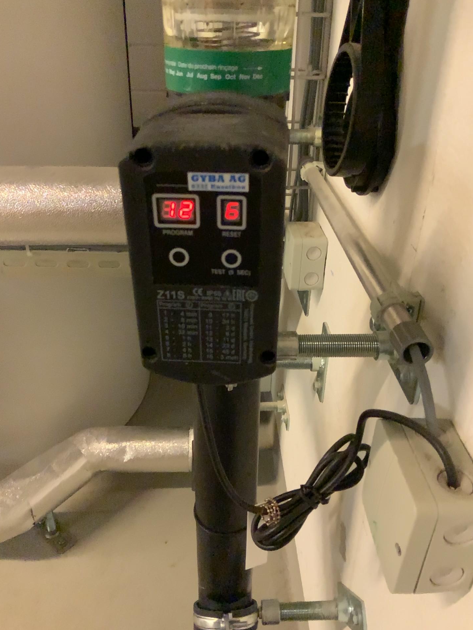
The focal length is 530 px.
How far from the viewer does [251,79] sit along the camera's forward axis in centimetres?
32

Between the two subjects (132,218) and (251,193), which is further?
(132,218)

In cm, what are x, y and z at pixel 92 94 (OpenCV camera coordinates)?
(-30, -46, 109)

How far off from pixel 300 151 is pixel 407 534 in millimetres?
527

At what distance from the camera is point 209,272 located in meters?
0.24

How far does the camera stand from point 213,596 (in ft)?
1.89

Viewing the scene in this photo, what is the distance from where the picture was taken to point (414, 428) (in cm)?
36

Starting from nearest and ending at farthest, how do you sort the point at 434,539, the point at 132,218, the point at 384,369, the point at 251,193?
1. the point at 251,193
2. the point at 434,539
3. the point at 132,218
4. the point at 384,369

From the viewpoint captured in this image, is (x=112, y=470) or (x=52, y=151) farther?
(x=112, y=470)

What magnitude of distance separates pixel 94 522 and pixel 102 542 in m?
0.06

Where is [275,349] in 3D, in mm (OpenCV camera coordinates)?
(20, 18, 273)

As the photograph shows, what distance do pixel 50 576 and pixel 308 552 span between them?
57cm

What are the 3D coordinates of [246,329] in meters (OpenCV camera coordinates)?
(0.00, 0.01, 0.26)

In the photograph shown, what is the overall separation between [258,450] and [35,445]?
58 cm

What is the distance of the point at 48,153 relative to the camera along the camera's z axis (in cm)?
102

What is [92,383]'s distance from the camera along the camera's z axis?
4.40ft

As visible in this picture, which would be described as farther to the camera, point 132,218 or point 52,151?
point 52,151

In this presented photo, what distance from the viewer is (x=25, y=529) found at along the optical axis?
1.17 metres

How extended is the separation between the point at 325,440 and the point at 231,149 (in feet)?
2.09

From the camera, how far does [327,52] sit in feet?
2.11

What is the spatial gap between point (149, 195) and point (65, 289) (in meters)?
0.99

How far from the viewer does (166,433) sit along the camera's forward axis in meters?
1.20

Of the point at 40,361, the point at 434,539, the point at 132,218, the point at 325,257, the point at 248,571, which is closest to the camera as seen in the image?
the point at 434,539
